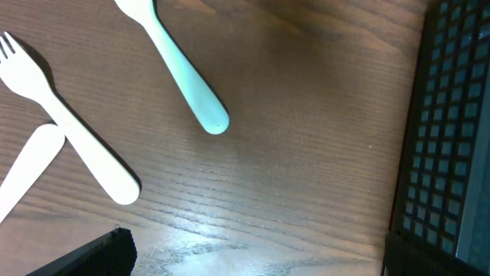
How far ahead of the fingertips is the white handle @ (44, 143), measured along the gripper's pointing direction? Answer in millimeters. That'd be 117 mm.
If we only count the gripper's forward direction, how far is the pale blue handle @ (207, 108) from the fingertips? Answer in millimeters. That'd be 137 mm.
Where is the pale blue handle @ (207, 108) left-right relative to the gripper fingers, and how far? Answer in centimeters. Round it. That's 4 cm to the left.
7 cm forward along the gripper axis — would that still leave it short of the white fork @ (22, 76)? yes
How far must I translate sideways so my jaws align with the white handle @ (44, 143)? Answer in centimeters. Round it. Looks like 16 cm to the left.
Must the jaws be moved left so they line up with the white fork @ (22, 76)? yes
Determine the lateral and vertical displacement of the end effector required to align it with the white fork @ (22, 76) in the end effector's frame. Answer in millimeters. Go 176 mm to the left and 32 mm up.
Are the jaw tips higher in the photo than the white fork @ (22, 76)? No.
